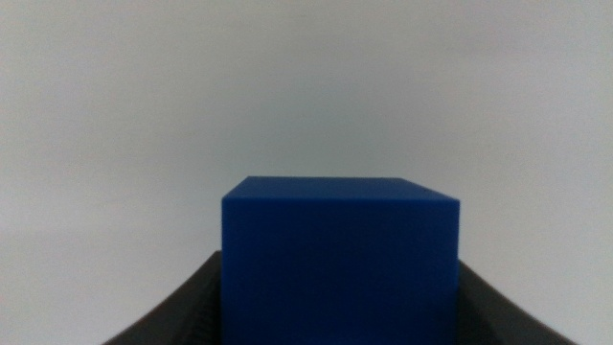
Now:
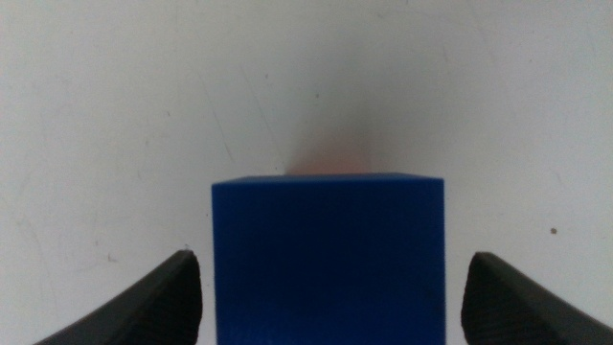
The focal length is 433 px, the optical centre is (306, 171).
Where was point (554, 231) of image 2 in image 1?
out of view
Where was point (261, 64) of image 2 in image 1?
out of view
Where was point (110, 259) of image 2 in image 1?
out of view
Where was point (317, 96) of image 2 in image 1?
out of view
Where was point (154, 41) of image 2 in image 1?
out of view
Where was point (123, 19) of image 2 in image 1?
out of view
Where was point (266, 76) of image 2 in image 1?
out of view
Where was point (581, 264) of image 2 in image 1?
out of view
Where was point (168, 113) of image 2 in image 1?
out of view
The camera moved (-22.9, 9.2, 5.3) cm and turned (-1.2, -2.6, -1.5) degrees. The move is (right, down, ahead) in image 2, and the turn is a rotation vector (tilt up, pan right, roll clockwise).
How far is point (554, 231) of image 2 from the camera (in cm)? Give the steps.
Match in image 1: out of view, so can't triangulate
Estimated depth: about 23.5 cm
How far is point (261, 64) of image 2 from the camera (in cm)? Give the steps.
Match in image 1: out of view, so can't triangulate
Estimated depth: about 22.8 cm
